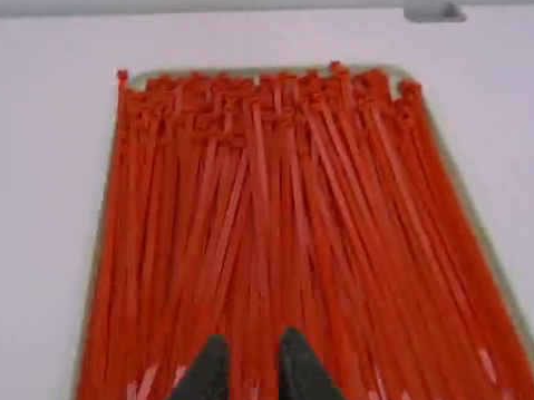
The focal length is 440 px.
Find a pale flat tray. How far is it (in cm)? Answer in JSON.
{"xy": [528, 311], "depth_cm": 27.2}
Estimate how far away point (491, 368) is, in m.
0.24
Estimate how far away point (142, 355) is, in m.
0.24
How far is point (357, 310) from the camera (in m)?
0.26
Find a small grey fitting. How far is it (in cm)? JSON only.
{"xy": [435, 12], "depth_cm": 49.2}
